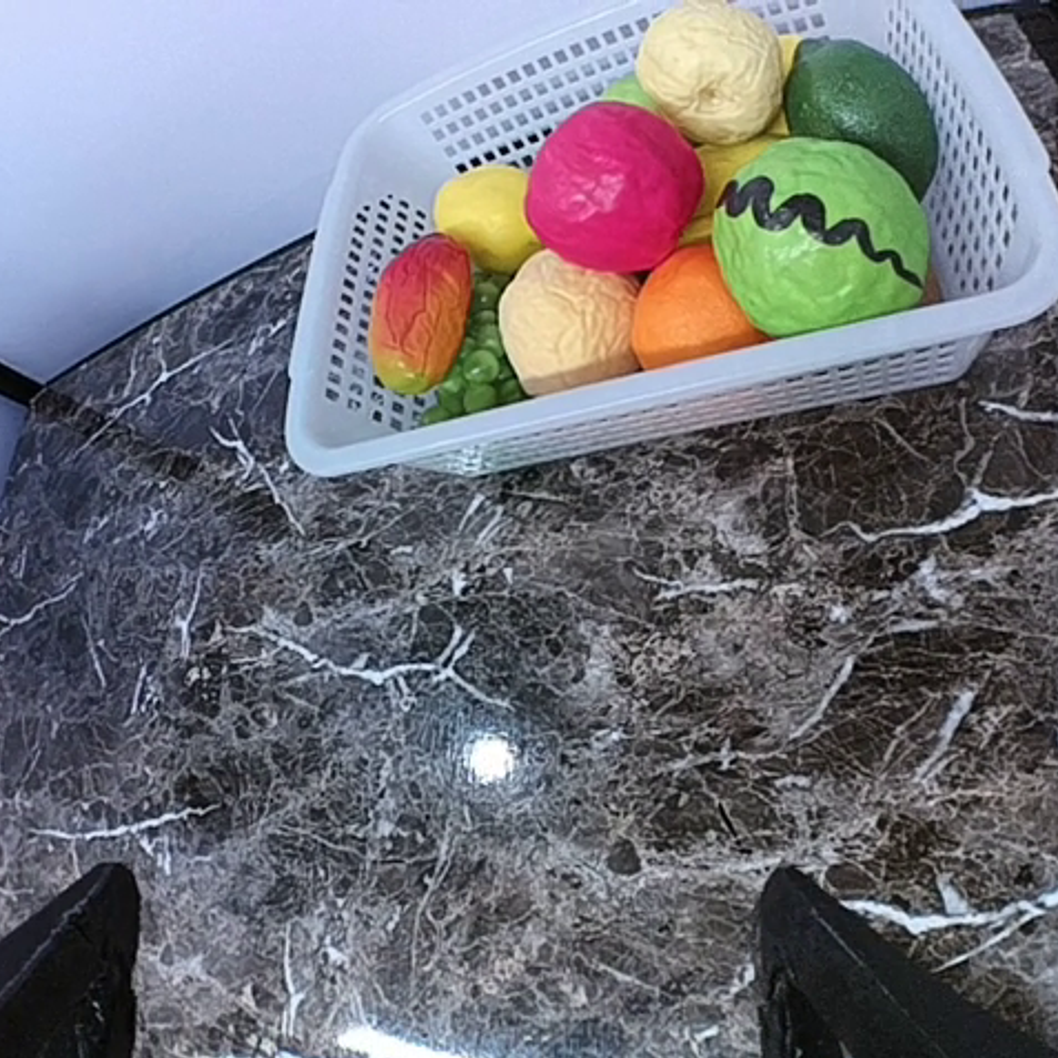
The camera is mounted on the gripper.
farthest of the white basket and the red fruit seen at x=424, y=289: the red fruit
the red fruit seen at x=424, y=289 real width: 0.049 m
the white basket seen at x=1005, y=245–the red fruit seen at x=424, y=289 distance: 0.268 m
